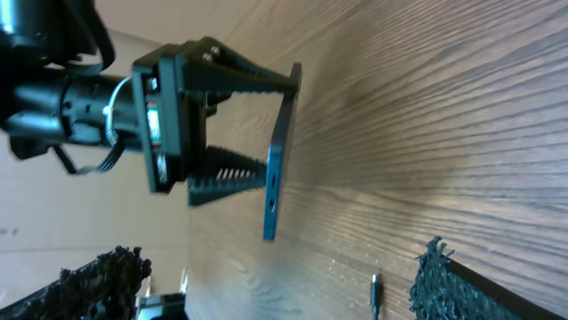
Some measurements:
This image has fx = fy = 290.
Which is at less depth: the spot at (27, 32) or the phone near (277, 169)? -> the phone near (277, 169)
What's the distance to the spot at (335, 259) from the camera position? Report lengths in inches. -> 12.7in
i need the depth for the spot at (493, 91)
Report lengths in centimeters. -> 20.1cm
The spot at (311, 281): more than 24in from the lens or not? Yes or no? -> no
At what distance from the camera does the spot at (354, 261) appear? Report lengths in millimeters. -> 297mm
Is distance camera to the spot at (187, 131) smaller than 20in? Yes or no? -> yes
